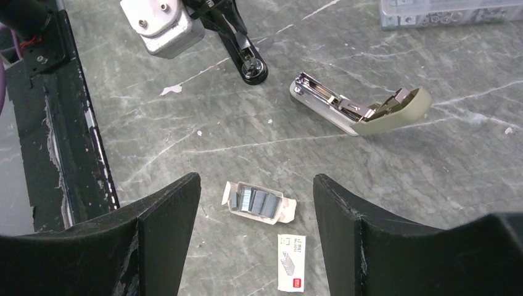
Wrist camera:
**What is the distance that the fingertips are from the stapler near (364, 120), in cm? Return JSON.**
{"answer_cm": 17.5}

